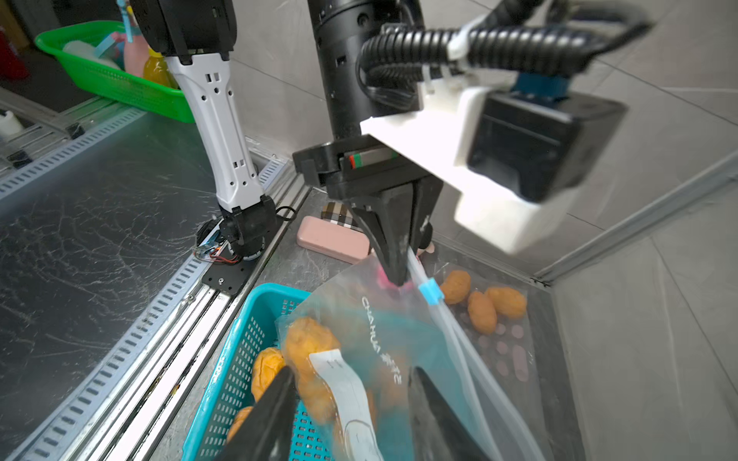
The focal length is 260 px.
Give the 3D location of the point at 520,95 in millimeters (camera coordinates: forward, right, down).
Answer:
(77, 50, -38)

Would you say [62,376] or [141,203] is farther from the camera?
[141,203]

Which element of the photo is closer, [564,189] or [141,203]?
[564,189]

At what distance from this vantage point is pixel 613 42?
0.061 m

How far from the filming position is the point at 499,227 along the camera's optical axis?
0.088 metres

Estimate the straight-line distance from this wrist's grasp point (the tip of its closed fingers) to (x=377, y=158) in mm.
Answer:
96

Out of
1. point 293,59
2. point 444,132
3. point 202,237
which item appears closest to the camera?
point 444,132

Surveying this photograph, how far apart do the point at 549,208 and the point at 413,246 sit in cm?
9.4

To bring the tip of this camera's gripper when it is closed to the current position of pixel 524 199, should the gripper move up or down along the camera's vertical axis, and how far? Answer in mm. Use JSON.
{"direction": "up", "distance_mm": 60}

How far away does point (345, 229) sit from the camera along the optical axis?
60.4 centimetres

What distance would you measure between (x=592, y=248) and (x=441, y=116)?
2.545ft

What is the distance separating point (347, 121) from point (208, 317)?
443 millimetres

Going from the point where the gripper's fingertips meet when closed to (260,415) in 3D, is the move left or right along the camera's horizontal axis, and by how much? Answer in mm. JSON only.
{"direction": "left", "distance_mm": 26}

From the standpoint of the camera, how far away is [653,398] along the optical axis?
0.456 meters

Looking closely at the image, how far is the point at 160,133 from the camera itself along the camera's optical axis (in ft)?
2.135

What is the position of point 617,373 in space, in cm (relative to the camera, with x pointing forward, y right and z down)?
(52.0, 52.8, 26.7)

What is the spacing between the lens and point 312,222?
59.1 cm

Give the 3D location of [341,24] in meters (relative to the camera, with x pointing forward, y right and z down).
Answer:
(0.135, -0.007, -0.101)

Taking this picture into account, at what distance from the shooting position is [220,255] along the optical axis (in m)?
0.506

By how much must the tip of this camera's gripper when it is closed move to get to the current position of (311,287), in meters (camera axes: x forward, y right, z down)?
(0.438, -0.091, 0.058)

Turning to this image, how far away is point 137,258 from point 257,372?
31.1cm

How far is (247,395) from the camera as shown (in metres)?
0.398

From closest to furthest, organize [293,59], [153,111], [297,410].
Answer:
[297,410] → [293,59] → [153,111]

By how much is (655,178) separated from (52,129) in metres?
1.273

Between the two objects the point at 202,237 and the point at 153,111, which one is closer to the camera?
the point at 202,237

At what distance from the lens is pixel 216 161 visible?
1.212 feet

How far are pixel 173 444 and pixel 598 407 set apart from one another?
76.9 cm
